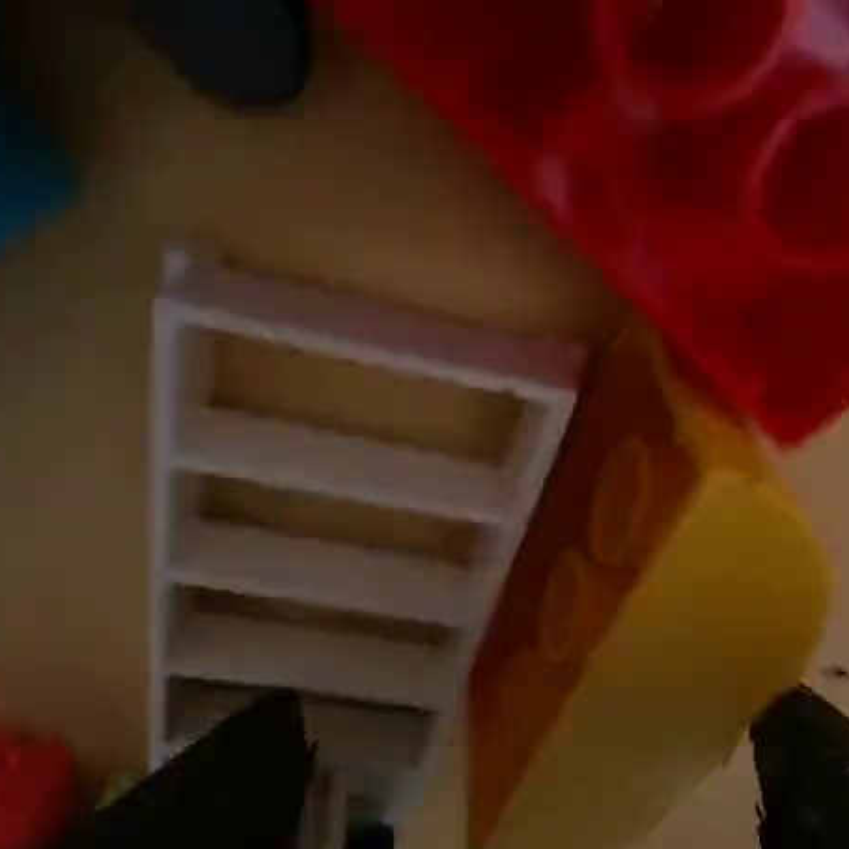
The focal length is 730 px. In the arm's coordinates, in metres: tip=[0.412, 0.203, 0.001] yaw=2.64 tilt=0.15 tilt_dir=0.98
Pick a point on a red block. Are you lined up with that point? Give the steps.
Red block: pixel (756, 168)
Going straight down, the gripper lands at: (532, 719)
Gap right in the picture: about 0.017 m
Gap up in the picture: about 0.070 m
Picture right, in the arm's axes = (cos(yaw), sin(yaw)) = (cos(2.64), sin(2.64)) = (-0.877, 0.481)
Picture up, in the arm's axes = (-sin(yaw), cos(yaw)) = (-0.481, -0.877)
Move = gap right * picture right + gap up * picture up = 0.017 * (-0.877, 0.481) + 0.070 * (-0.481, -0.877) = (-0.049, -0.053) m
New position = tip + move = (0.412, 0.203) + (-0.049, -0.053) = (0.363, 0.150) m
Length of the move = sqrt((-0.049)^2 + (-0.053)^2) = 0.072 m
Lined up (within 0.02 m)? 0.072 >= 0.02, so no
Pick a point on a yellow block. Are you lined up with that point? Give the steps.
Yellow block: pixel (654, 661)
Going straight down, the gripper lands at: (532, 719)
Gap right in the picture: about 0.011 m
Gap up in the picture: about 0.030 m
Picture right, in the arm's axes = (cos(yaw), sin(yaw)) = (cos(2.64), sin(2.64)) = (-0.877, 0.481)
Picture up, in the arm's axes = (-sin(yaw), cos(yaw)) = (-0.481, -0.877)
Move = gap right * picture right + gap up * picture up = 0.011 * (-0.877, 0.481) + 0.030 * (-0.481, -0.877) = (-0.024, -0.021) m
New position = tip + move = (0.412, 0.203) + (-0.024, -0.021) = (0.388, 0.182) m
Length of the move = sqrt((-0.024)^2 + (-0.021)^2) = 0.032 m
Lined up (within 0.02 m)? 0.032 >= 0.02, so no
